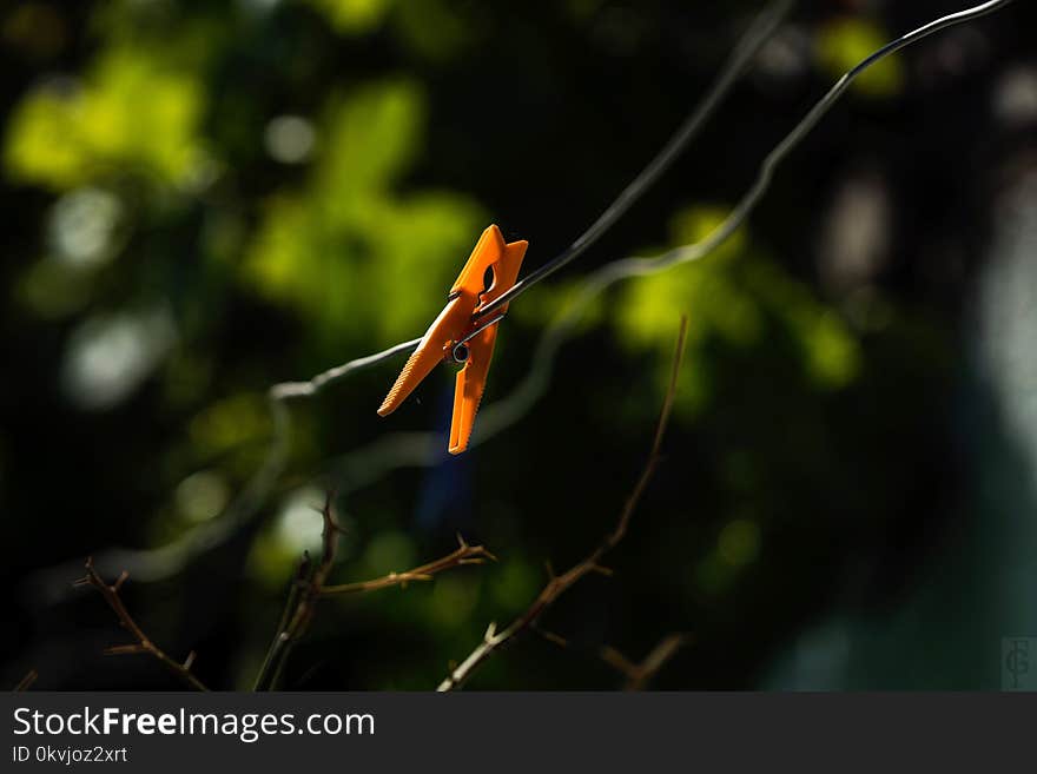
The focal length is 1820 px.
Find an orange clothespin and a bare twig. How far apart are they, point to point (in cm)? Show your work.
Orange clothespin: pixel (463, 332), depth ≈ 57.0 cm
Bare twig: pixel (590, 561), depth ≈ 62.4 cm
Offset in the image plane ≈ 8.8 cm
Depth offset = 62.4 - 57.0 = 5.4 cm
Distance = √(offset in the image plane² + depth offset²) = √(8.8² + 5.4²) = 10.3 cm
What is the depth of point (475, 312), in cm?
57.3
